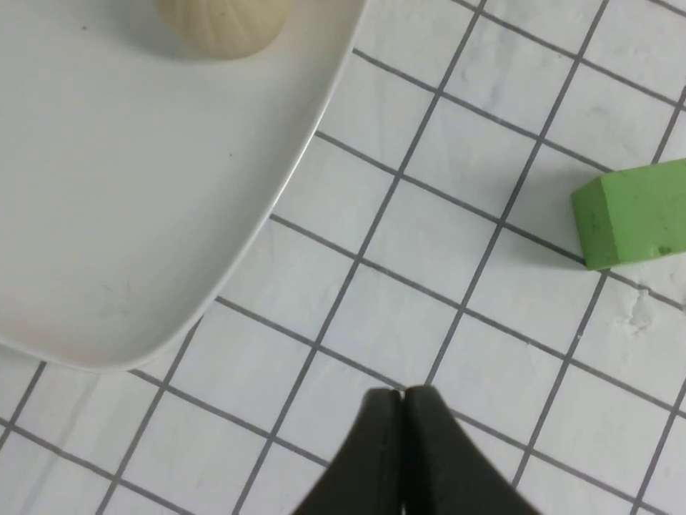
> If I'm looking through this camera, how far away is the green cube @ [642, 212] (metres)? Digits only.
0.236
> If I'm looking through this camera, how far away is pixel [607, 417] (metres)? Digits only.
0.260
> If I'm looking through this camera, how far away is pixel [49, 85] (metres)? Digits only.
0.288
